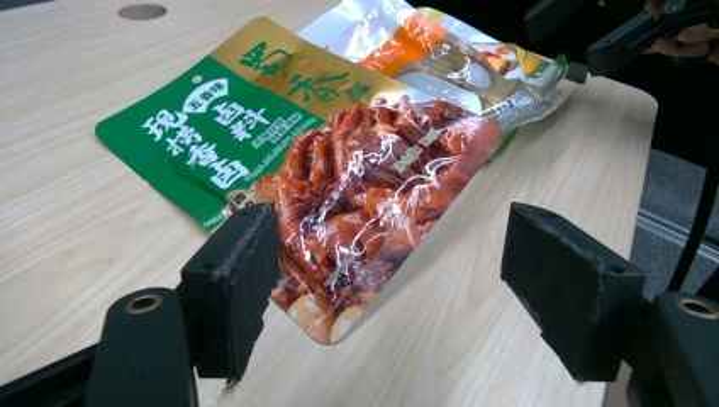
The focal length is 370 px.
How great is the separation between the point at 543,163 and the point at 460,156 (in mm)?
108

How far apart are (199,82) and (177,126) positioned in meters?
0.04

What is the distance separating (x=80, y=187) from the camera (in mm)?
228

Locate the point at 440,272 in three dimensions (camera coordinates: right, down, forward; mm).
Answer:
(46, 39, 211)

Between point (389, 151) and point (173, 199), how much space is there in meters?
0.14

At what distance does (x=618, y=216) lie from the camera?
0.838 feet

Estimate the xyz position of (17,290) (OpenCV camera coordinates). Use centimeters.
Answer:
(-16.8, 4.3, 18.0)

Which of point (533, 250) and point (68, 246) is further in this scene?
point (68, 246)

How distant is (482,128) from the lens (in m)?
0.23

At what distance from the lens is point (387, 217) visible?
204 mm

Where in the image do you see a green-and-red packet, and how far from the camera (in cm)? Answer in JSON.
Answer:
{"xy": [339, 160], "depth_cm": 22.2}

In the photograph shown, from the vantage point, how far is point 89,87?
0.30 meters

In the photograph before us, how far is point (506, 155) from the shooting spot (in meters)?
0.29

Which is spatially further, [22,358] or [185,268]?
[22,358]

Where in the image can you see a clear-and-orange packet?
(441, 58)

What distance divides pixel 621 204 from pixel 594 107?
13.8 cm

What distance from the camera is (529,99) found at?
0.853ft

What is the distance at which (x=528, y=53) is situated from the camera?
0.31 m

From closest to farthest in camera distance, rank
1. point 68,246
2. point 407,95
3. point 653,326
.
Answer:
1. point 653,326
2. point 68,246
3. point 407,95
